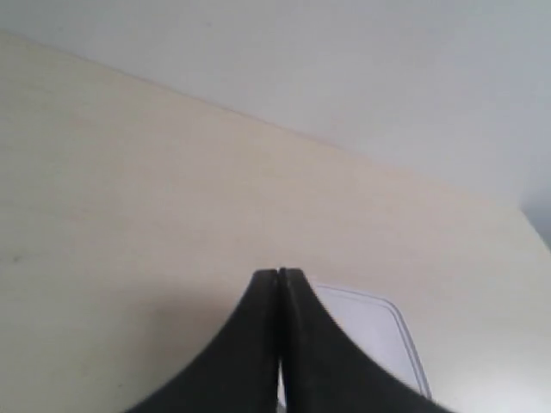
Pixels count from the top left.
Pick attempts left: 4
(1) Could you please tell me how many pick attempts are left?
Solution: There are 4 pick attempts left.
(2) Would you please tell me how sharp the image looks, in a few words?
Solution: Soft and rather blurry.
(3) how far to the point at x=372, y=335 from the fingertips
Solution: Estimated at 43.6 centimeters.
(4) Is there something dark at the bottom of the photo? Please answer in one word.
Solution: Yes
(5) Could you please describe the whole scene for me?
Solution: The view looks over a mostly bare, pale tan surface with a plain greyish area beyond it. A dark, pointed shape rises from the bottom edge, and a pale, flat-looking object with rounded corners is partly hidden behind it.
